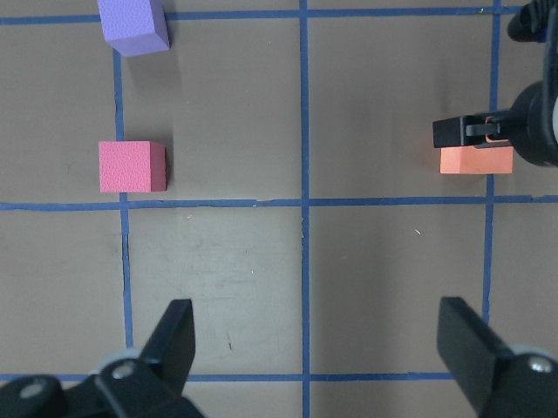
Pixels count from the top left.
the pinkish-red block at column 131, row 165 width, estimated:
0.076 m.
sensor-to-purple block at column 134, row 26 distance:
0.454 m.
